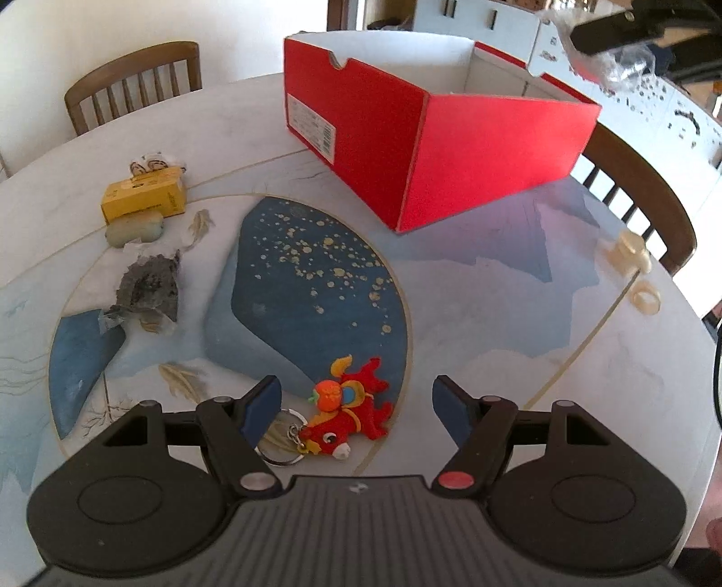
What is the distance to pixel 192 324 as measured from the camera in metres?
0.184

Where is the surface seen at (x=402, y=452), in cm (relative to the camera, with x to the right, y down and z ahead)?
(2.2, 7.4, 15.3)

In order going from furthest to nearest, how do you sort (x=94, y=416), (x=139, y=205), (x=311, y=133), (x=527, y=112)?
(x=311, y=133)
(x=139, y=205)
(x=527, y=112)
(x=94, y=416)

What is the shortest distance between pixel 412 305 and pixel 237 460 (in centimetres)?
15.5

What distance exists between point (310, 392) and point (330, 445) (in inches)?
1.25

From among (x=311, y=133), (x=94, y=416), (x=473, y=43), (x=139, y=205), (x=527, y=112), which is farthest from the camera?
(x=473, y=43)

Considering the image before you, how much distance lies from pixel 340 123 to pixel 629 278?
29.7 cm

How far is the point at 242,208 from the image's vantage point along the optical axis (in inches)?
9.79

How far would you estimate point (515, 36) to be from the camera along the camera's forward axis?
133.3 cm

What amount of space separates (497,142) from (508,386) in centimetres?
16.9

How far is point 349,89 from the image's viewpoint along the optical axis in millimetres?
209

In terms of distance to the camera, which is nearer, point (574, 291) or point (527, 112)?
point (527, 112)

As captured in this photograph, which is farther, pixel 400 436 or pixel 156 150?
pixel 156 150

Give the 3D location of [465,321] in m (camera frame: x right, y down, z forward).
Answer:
(0.066, 0.012, 0.202)

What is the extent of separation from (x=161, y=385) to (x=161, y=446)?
11.1 cm

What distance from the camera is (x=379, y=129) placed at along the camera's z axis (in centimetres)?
20.4

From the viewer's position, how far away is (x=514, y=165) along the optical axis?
0.251 metres

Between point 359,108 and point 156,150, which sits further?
point 156,150

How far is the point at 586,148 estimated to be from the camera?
0.477m

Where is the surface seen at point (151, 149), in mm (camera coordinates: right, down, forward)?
(-236, -174, 306)

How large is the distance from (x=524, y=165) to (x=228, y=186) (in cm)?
26.2

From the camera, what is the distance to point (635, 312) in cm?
22.0

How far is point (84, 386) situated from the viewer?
15.0 cm
